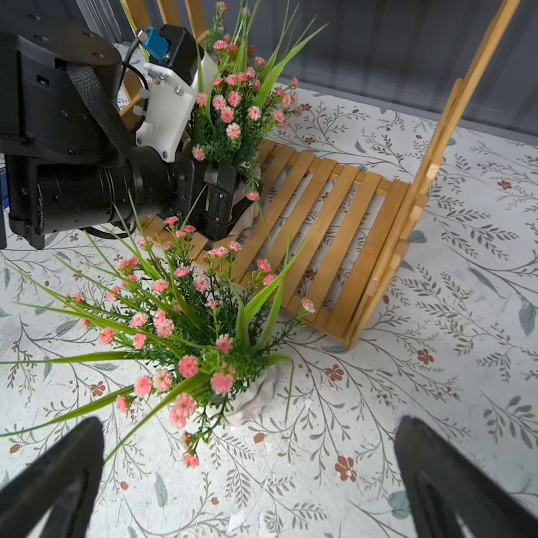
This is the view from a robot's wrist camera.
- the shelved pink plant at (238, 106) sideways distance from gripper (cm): left 2.0
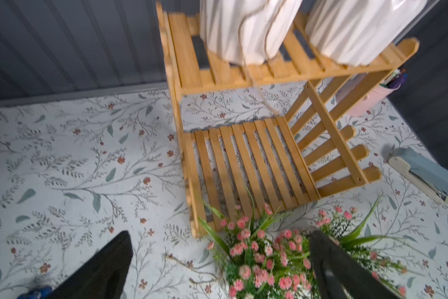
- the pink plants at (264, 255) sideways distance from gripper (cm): right 5.7
